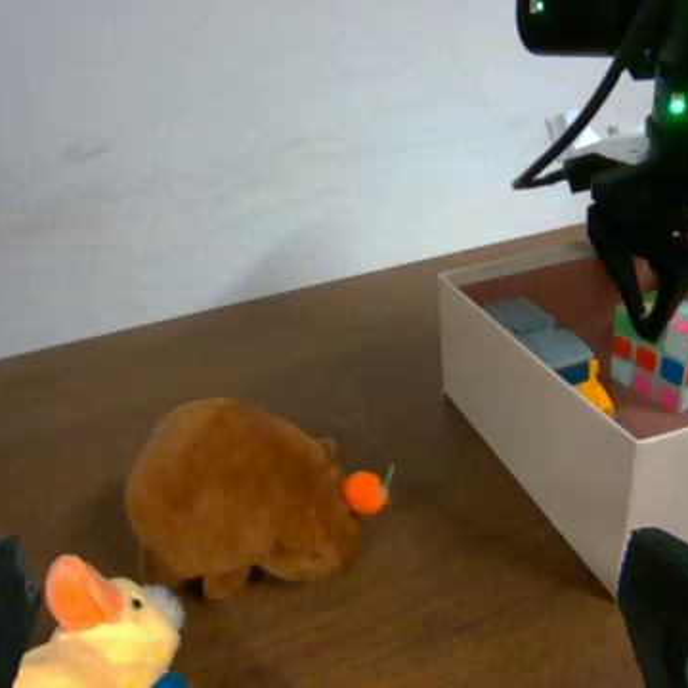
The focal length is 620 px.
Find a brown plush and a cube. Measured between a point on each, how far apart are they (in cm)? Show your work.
Brown plush: at (236, 480), depth ≈ 28.4 cm
Cube: at (681, 369), depth ≈ 37.5 cm
Difference in the image plane ≈ 26.0 cm
Depth difference = 37.5 - 28.4 = 9.1 cm
Distance = sqrt(difference in the image plane^2 + depth difference^2) = sqrt(26.0^2 + 9.1^2) = 27.5 cm
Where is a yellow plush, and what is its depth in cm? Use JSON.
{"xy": [111, 646], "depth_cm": 24.1}
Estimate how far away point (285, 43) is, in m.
0.538
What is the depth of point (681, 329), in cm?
36.9
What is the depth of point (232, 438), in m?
0.287
